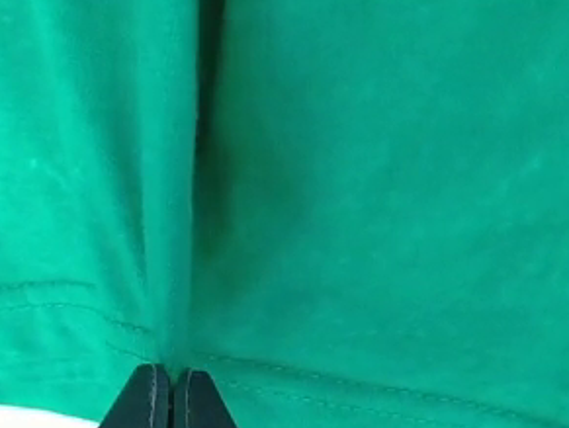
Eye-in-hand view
By my estimate, the hem at pixel column 419, row 409 is 18.1cm from the camera.
The photo places point column 130, row 61 at a depth of 16.3cm.
Point column 323, row 221 appears at a camera distance of 17.2cm.
The distance from the camera to point column 483, row 0 is 15.9cm.
Seen from the camera, point column 329, row 425 lies at a depth of 18.4cm.
The range from the camera to point column 237, row 256 is 17.4cm.
The estimated depth of point column 212, row 214 from the camera is 17.2cm.
Point column 149, row 241 lies at roughly 17.3cm from the camera.
